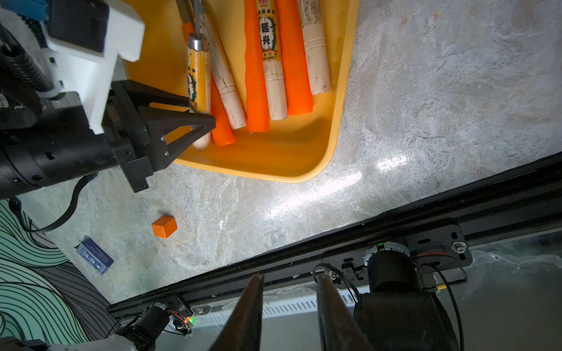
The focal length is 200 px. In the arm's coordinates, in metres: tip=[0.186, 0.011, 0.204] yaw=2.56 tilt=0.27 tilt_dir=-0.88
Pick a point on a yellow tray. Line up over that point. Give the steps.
Yellow tray: pixel (287, 155)
Where the gripper would land: (318, 177)
Offset right in the image ≈ -0.046 m
Offset up in the image ≈ 0.006 m
Image right, in the arm's axes = (cos(yaw), sin(yaw)) = (cos(2.56), sin(2.56)) = (-0.836, 0.549)
Image up, in the arm's axes = (-sin(yaw), cos(yaw)) = (-0.549, -0.836)
Move = offset right × image right + offset up × image up = -0.046 × (-0.836, 0.549) + 0.006 × (-0.549, -0.836) = (0.035, -0.030) m
New position = tip + move = (0.186, 0.011) + (0.035, -0.030) = (0.221, -0.019) m
Length of the move = √(0.035² + (-0.030)²) = 0.046 m
Lined up already (within 0.02 m)? 0.046 ≥ 0.02, so no
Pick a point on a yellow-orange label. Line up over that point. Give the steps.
Yellow-orange label: pixel (198, 57)
Where the gripper would land: (318, 177)
Offset right in the image ≈ -0.135 m
Offset up in the image ≈ 0.110 m
Image right, in the arm's axes = (cos(yaw), sin(yaw)) = (cos(2.56), sin(2.56)) = (-0.836, 0.549)
Image up, in the arm's axes = (-sin(yaw), cos(yaw)) = (-0.549, -0.836)
Move = offset right × image right + offset up × image up = -0.135 × (-0.836, 0.549) + 0.110 × (-0.549, -0.836) = (0.052, -0.166) m
New position = tip + move = (0.186, 0.011) + (0.052, -0.166) = (0.238, -0.155) m
Length of the move = √(0.052² + (-0.166)²) = 0.174 m
Lined up already (within 0.02 m)? 0.174 ≥ 0.02, so no
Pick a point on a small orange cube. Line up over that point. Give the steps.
Small orange cube: pixel (164, 225)
Where the gripper would land: (318, 177)
Offset right in the image ≈ -0.297 m
Offset up in the image ≈ -0.155 m
Image right, in the arm's axes = (cos(yaw), sin(yaw)) = (cos(2.56), sin(2.56)) = (-0.836, 0.549)
Image up, in the arm's axes = (-sin(yaw), cos(yaw)) = (-0.549, -0.836)
Move = offset right × image right + offset up × image up = -0.297 × (-0.836, 0.549) + (-0.155) × (-0.549, -0.836) = (0.333, -0.033) m
New position = tip + move = (0.186, 0.011) + (0.333, -0.033) = (0.519, -0.022) m
Length of the move = √(0.333² + (-0.033)²) = 0.335 m
Lined up already (within 0.02 m)? 0.335 ≥ 0.02, so no
